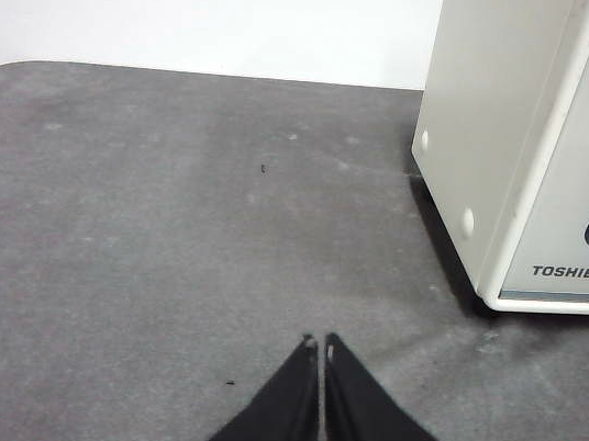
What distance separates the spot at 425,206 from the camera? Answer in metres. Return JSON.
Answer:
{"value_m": 0.421}
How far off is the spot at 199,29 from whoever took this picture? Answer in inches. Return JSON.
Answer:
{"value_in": 26.1}
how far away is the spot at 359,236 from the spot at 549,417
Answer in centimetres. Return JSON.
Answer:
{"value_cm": 17.6}
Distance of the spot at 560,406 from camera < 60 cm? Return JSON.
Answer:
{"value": true}
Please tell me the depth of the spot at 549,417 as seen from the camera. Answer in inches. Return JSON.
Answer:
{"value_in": 9.7}
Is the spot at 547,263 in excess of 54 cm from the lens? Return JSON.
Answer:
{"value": false}
